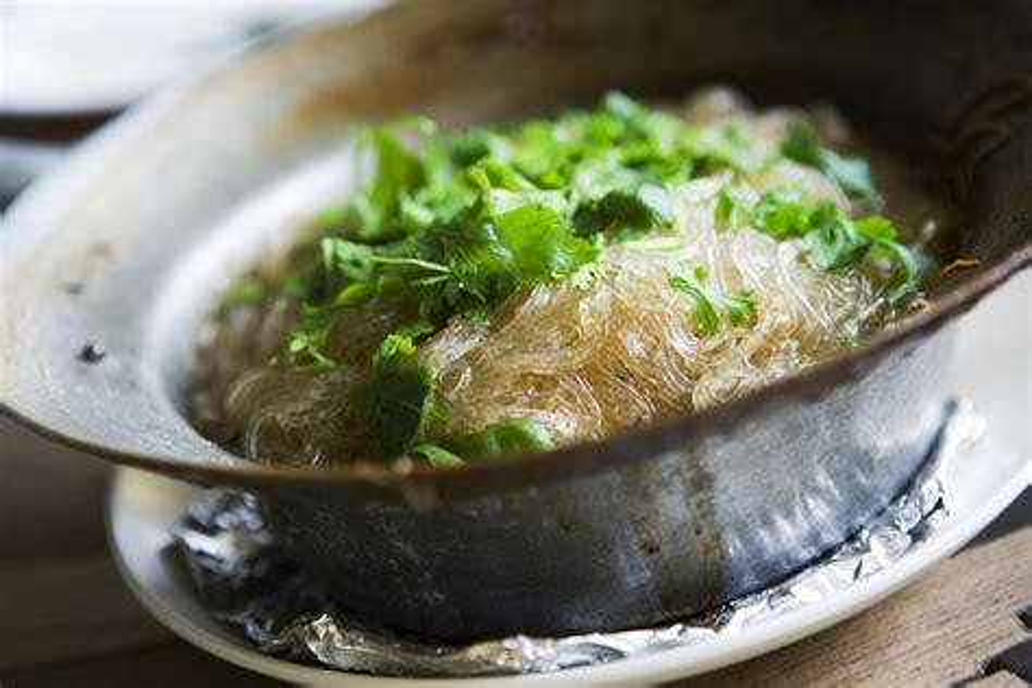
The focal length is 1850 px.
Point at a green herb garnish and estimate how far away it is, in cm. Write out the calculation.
Position in the image: (536, 238)
Opposite edges: (249, 297), (863, 166)
Apparent size = sqrt((863 - 249)^2 + (297 - 166)^2) = 628 px
Physical size: about 14.2 cm
Depth = focal length * physical size / apparent size = 1850 * 14.2 / 628 = 41.8 cm
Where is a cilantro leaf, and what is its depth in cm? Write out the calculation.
Position in the image: (397, 395)
Opposite edges: (392, 456), (399, 336)
Apparent size = sqrt((399 - 392)^2 + (456 - 336)^2) = 120 px
Physical size: about 2.5 cm
Depth = focal length * physical size / apparent size = 1850 * 2.5 / 120 = 38.5 cm
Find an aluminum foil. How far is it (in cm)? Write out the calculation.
Position in the image: (351, 645)
Opposite edges: (214, 612), (946, 514)
Apparent size = sqrt((946 - 214)^2 + (612 - 514)^2) = 739 px
Physical size: about 15.9 cm
Depth = focal length * physical size / apparent size = 1850 * 15.9 / 739 = 39.8 cm
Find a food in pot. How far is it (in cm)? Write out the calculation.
Position in the image: (558, 286)
Opposite edges: (199, 371), (924, 201)
Apparent size = sqrt((924 - 199)^2 + (371 - 201)^2) = 745 px
Physical size: about 16.5 cm
Depth = focal length * physical size / apparent size = 1850 * 16.5 / 745 = 41.0 cm
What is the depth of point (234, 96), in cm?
53.7
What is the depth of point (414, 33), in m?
0.55
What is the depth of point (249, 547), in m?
0.44
